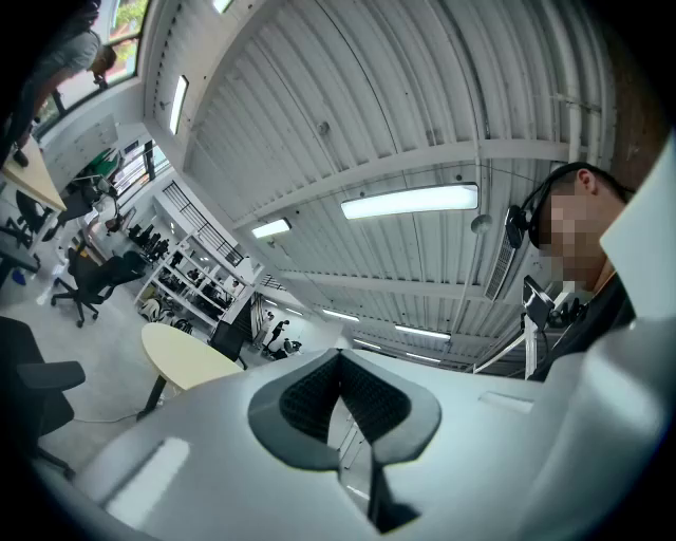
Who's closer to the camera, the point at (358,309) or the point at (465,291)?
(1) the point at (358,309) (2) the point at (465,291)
2

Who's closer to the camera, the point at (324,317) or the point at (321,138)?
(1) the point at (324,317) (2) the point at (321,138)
2

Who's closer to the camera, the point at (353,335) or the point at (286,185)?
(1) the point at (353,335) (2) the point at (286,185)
2

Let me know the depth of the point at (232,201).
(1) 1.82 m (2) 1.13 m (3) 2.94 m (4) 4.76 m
3

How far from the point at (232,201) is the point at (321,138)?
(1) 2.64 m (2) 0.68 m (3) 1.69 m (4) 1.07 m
1

